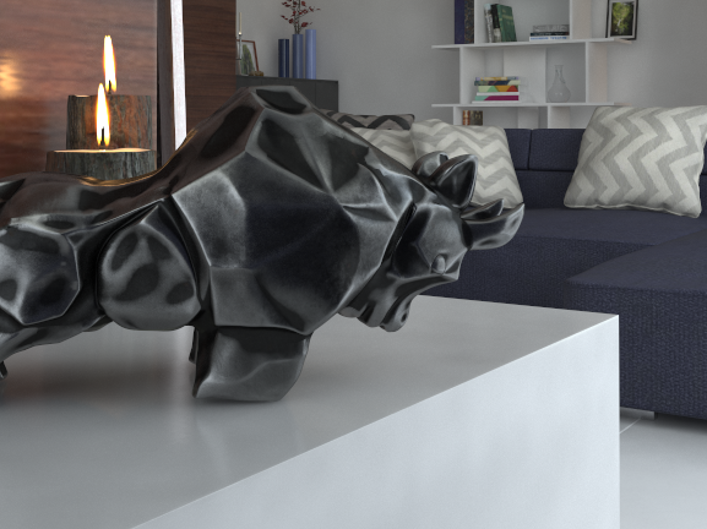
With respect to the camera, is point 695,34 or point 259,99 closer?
point 259,99

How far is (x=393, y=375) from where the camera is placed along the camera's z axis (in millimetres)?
576

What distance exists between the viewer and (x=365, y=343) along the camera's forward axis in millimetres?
655

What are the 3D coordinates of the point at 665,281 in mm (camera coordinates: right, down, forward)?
(673, 34, 2359)

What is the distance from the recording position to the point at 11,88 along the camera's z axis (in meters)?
0.83

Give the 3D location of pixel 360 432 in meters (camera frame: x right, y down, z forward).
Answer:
(0.00, 0.07, 0.48)

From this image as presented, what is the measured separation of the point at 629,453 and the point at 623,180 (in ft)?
5.90

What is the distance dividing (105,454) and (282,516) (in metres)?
0.07

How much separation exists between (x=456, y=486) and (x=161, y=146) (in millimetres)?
556

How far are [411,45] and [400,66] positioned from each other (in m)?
0.16

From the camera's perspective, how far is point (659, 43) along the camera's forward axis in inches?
238

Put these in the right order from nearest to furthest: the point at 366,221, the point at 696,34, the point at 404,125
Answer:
1. the point at 366,221
2. the point at 404,125
3. the point at 696,34

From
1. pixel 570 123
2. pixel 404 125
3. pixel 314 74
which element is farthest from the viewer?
pixel 314 74

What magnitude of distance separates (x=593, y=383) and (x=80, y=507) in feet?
1.35

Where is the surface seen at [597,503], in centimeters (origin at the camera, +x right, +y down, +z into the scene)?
(16, 15, 73)

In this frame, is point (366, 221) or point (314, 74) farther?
point (314, 74)

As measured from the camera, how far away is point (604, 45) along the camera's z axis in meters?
6.16

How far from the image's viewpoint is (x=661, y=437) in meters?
2.25

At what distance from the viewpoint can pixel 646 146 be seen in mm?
3769

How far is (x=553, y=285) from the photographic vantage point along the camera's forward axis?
3291 mm

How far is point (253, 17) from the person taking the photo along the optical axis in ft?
23.1

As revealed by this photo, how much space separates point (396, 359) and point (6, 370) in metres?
0.21

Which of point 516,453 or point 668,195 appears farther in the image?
point 668,195
